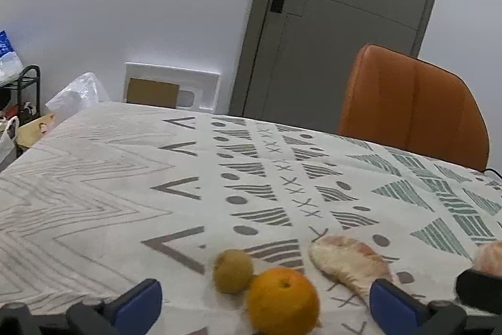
[request] What width must the gripper clear to close on the small yellow fruit at <232, 271>?
[reply] ~2.3cm
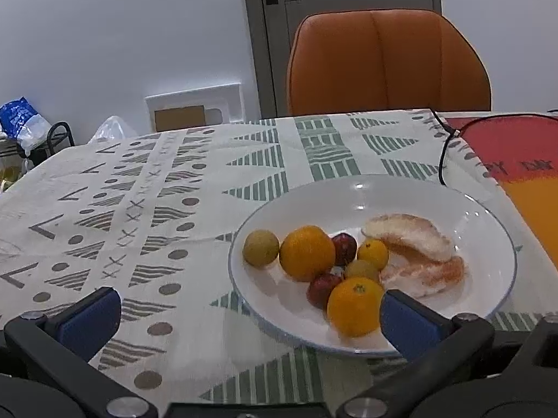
[request] What width must the gripper clear to close on the yellow-green round fruit at <262, 244>?
[reply] ~2.5cm
